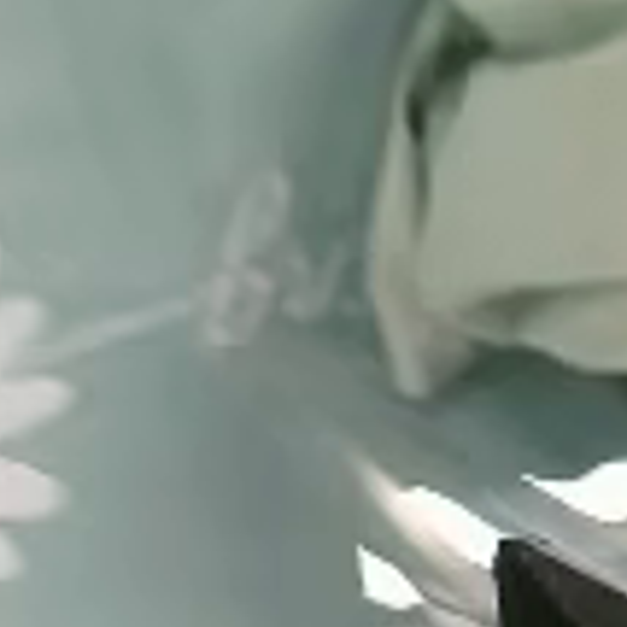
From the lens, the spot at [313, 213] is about 34.1 cm away.
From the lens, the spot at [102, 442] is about 32.7 cm away.
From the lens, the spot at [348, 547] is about 36.0 cm away.
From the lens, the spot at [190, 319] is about 33.2 cm away.
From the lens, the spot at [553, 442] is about 38.1 cm away.
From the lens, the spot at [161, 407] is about 33.2 cm away.
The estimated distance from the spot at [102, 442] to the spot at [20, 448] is 2.0 cm.
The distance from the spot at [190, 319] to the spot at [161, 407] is 2.2 cm.
